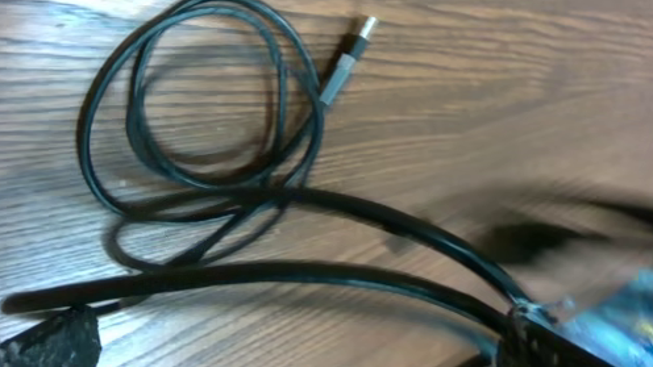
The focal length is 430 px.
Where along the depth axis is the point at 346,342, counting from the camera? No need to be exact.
Its depth is about 0.34 m.
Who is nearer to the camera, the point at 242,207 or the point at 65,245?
The point at 65,245, it seems.
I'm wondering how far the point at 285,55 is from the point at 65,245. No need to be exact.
The distance is about 0.14 m.
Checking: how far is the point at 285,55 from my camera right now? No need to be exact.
0.23 m, roughly.
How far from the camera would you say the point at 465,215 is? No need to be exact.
Roughly 0.38 m.
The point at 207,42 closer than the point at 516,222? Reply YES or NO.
YES
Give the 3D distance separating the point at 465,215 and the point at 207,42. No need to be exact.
It's about 0.27 m.
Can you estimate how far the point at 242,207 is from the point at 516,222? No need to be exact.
approx 0.32 m
